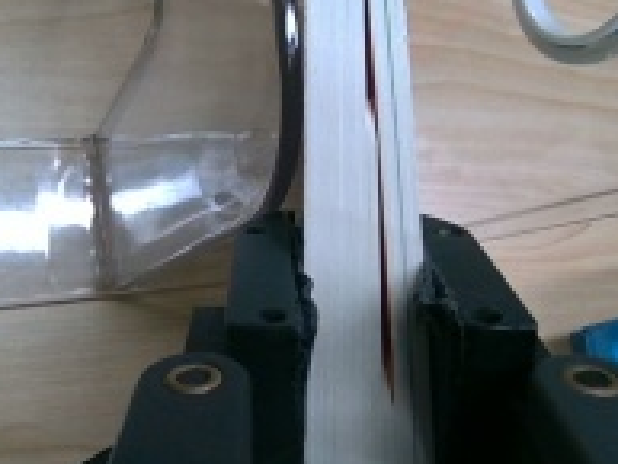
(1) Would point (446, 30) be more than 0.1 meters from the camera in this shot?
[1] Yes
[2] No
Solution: [1] Yes
